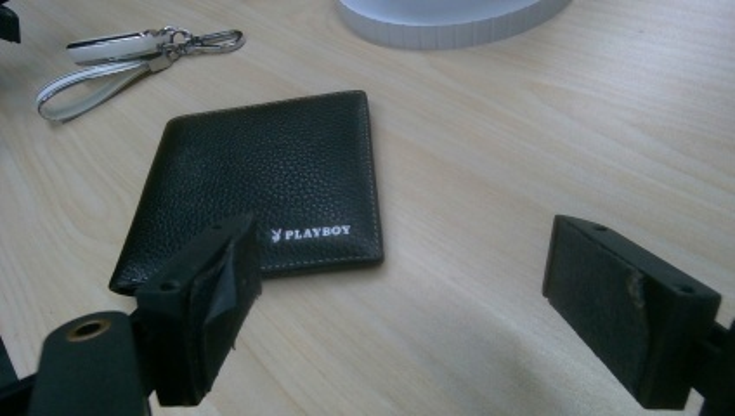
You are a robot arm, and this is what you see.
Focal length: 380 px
What's the distance to the wallet at [260, 186] from the camera position in millimeters? Just the number.

169

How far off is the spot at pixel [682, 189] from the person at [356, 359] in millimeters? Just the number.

Not found.

